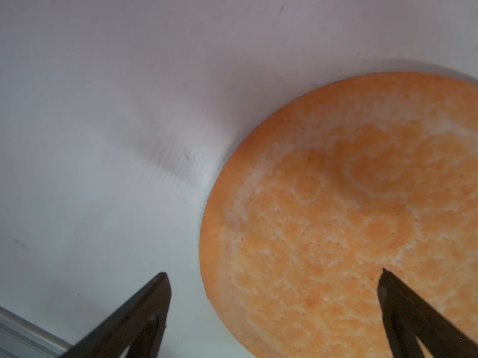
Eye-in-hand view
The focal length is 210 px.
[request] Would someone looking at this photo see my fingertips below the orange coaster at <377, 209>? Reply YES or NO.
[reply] YES.
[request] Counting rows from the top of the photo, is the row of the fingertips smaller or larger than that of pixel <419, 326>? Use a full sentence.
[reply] The row number is smaller for the fingertips.
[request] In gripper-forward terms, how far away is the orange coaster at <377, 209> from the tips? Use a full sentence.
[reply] The orange coaster at <377, 209> lies ahead of the gripper tips, along the gripper axis, by 0.035 m.
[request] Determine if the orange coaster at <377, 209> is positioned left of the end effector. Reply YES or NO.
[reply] NO
